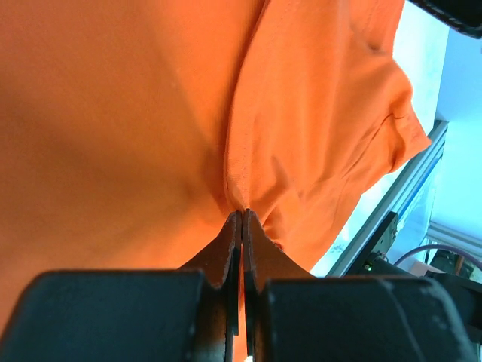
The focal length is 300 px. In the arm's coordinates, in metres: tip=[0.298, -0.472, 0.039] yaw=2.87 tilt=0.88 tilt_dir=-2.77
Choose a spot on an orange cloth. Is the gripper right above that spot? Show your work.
Orange cloth: pixel (156, 117)
Going straight down, the gripper lands at: (211, 203)
Offset right in the image ≈ -0.029 m
Offset up in the image ≈ 0.051 m
Image right, in the arm's axes = (cos(yaw), sin(yaw)) = (cos(2.87), sin(2.87)) = (-0.963, 0.268)
Image up, in the arm's axes = (-sin(yaw), cos(yaw)) = (-0.268, -0.963)
Move = offset right × image right + offset up × image up = -0.029 × (-0.963, 0.268) + 0.051 × (-0.268, -0.963) = (0.014, -0.057) m
Target = tip + move = (0.298, -0.472) + (0.014, -0.057) = (0.312, -0.529) m
Length of the move = √(0.014² + (-0.057)²) = 0.059 m
Lined up (within 0.02 m)? 0.059 ≥ 0.02, so no
